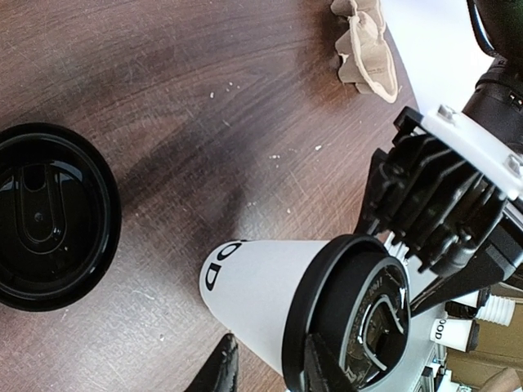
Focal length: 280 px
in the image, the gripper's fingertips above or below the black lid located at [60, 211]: Below.
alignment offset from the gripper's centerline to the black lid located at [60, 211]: Left: 4.4 inches / up: 1.4 inches.
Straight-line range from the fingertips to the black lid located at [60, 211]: 4.8 inches.
